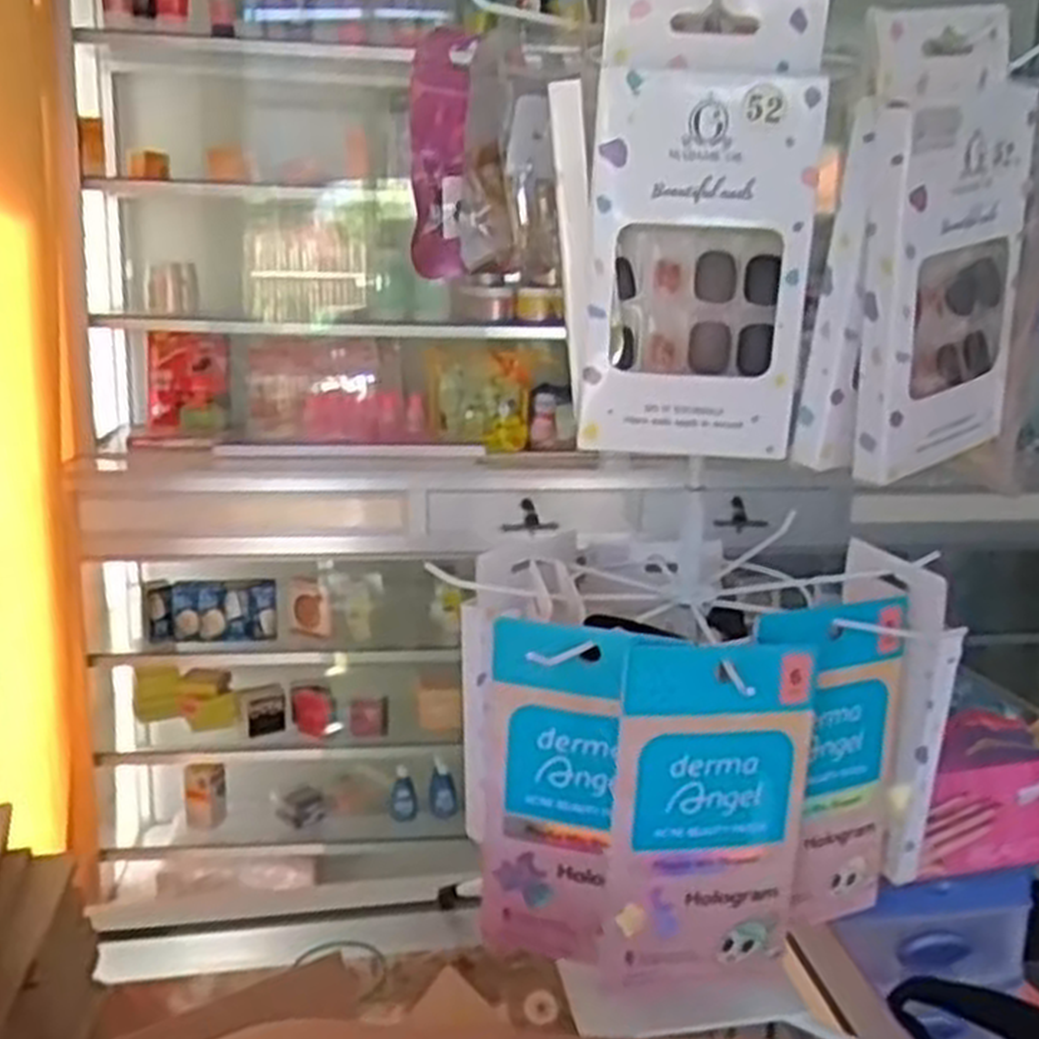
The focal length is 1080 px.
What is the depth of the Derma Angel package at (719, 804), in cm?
42.3
